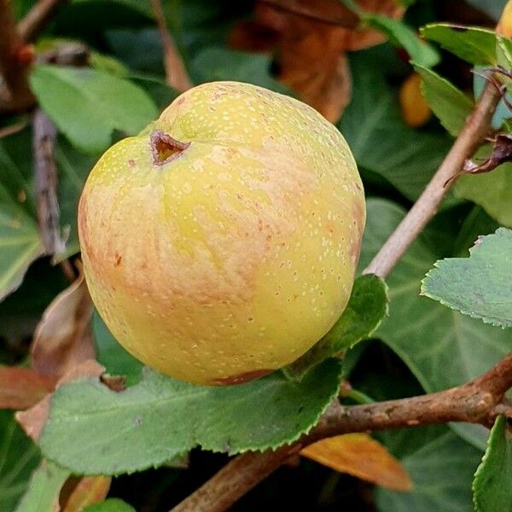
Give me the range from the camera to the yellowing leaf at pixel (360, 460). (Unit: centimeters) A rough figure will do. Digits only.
22
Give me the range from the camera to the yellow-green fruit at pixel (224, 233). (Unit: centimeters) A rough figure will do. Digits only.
15
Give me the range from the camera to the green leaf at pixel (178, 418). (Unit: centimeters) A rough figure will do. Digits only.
19
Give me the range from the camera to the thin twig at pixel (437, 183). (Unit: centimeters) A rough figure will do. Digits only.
20
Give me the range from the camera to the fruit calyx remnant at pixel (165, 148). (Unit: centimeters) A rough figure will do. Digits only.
16
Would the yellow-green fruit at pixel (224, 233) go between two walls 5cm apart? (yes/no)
yes
